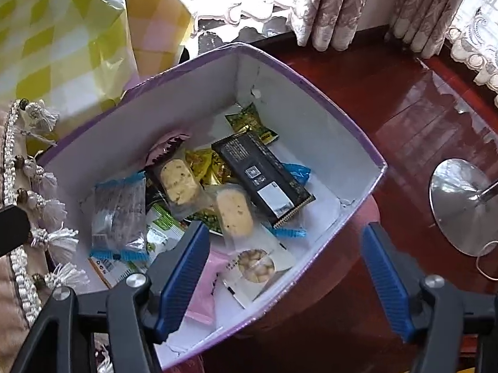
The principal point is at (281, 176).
Output the position of the black cracker packet relative to the camera: x, y, z in centimeters, axes x forward, y left, z up.
[31.8, 1.3, -3.6]
